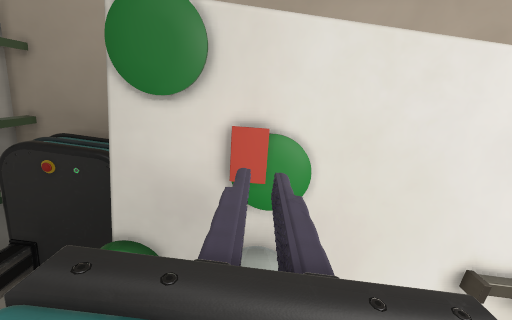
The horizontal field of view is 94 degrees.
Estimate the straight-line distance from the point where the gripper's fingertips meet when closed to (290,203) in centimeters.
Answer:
6.3

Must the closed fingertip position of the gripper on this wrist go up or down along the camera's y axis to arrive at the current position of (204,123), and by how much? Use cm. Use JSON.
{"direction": "up", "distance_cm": 6.8}

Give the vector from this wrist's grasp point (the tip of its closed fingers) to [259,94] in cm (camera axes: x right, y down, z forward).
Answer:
(0.0, -10.3, 9.8)

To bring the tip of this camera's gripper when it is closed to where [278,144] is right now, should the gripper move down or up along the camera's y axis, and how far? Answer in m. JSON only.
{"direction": "up", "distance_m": 0.040}

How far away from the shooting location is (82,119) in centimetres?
106.2

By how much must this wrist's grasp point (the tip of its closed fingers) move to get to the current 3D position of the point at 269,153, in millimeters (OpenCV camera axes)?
(13, -29, 105)

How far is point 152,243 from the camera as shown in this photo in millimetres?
369

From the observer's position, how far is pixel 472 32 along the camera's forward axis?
94.1 centimetres

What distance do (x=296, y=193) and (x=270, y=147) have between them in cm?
7.4

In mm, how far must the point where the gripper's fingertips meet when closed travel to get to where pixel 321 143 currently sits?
147

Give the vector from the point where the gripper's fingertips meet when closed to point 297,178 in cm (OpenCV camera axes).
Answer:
(5.1, 0.5, 11.4)

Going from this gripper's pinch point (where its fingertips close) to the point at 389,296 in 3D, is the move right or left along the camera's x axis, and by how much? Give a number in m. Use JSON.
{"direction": "right", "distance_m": 0.035}

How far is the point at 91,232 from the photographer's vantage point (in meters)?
0.907

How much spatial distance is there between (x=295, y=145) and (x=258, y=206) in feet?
0.328

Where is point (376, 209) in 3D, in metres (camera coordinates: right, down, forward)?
(0.174, 0.071, 0.347)

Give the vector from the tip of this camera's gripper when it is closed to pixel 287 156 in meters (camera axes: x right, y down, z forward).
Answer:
(0.037, -0.025, 0.106)

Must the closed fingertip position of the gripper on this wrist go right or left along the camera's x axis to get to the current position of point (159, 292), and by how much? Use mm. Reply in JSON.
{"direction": "left", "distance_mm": 29}

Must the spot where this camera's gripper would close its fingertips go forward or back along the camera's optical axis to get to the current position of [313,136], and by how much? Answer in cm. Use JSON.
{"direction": "forward", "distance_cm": 11.2}

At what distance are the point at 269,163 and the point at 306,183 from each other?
59 millimetres

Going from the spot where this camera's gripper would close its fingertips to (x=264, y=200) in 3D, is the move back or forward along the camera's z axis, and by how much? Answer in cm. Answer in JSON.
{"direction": "forward", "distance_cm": 12.4}
